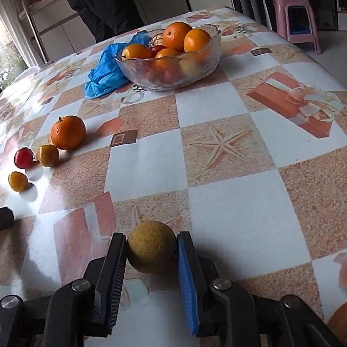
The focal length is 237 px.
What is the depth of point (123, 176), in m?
0.182
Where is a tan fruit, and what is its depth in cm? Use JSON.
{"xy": [151, 251], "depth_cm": 10.5}
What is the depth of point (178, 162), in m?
0.172
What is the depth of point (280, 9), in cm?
104.3
